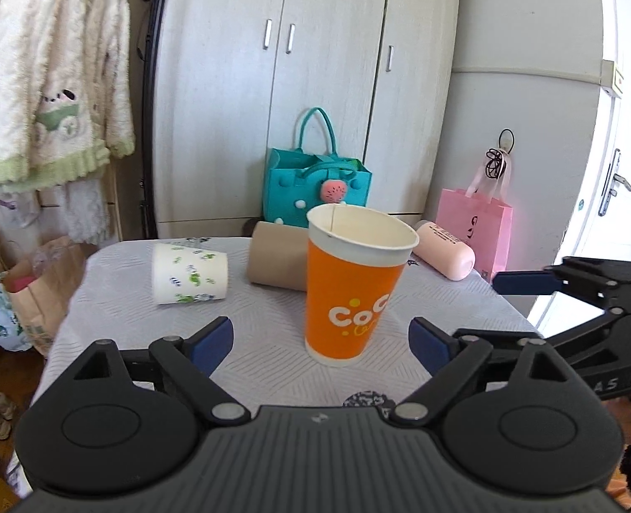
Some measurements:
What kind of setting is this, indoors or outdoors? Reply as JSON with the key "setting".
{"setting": "indoors"}
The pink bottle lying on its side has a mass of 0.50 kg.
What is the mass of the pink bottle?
The pink bottle has a mass of 0.50 kg.
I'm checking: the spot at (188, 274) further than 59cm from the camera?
No
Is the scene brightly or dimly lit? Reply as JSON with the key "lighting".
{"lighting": "bright"}
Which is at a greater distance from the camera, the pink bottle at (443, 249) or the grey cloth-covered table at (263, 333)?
The pink bottle
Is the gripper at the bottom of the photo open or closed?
The gripper is open.
